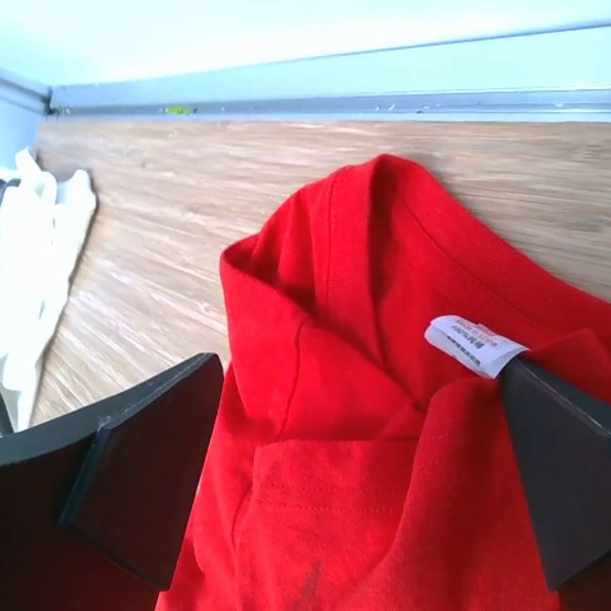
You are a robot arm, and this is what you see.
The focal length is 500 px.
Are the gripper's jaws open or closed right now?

Open

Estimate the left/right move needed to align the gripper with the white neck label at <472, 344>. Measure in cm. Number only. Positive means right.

3.3

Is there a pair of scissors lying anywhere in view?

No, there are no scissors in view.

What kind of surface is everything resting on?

A light wood-grain surface

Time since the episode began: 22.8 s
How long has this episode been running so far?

22.8 seconds

